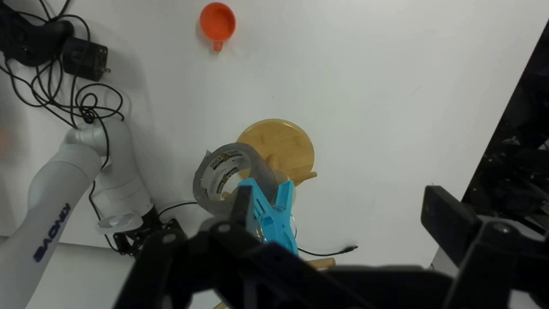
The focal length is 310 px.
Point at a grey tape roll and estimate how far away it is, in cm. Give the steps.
Pixel: (235, 158)
Edge pixels: (193, 188), (270, 169)
Size in the image = sqrt((270 - 193)^2 + (188 - 169)^2) = 79 px
Physical size: about 10.5 cm
Depth = focal length * physical size / size in the image = 310 * 10.5 / 79 = 41.2 cm
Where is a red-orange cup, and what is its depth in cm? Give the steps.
Pixel: (218, 19)
Edge pixels: (204, 33), (234, 15)
Size in the image = sqrt((234 - 204)^2 + (33 - 15)^2) = 35 px
Physical size: about 5.8 cm
Depth = focal length * physical size / size in the image = 310 * 5.8 / 35 = 51.4 cm
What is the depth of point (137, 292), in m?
0.085
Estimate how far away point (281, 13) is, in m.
0.527
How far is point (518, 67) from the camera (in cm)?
54.9
